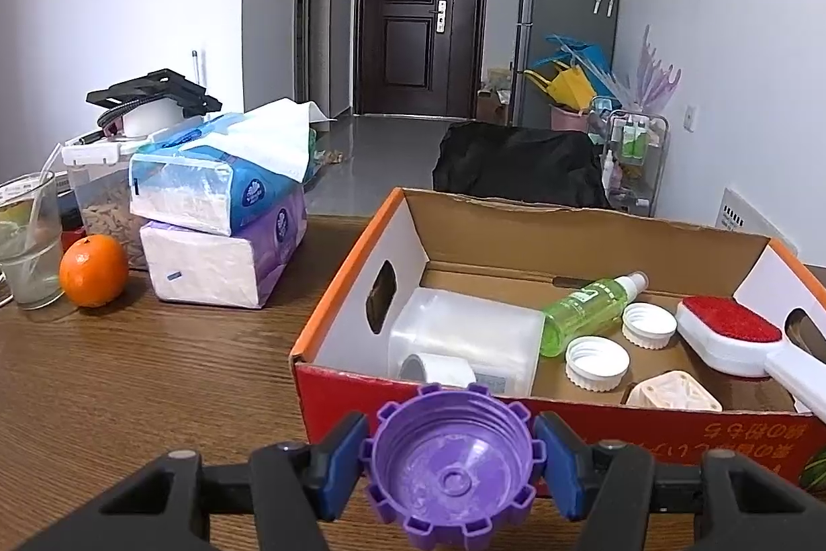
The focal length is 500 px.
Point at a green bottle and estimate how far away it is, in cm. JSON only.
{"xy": [585, 312], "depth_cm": 33.4}
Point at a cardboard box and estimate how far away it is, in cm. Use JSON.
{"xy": [503, 251], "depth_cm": 41.5}
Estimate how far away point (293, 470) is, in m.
0.09
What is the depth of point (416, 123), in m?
4.21
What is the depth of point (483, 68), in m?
4.24
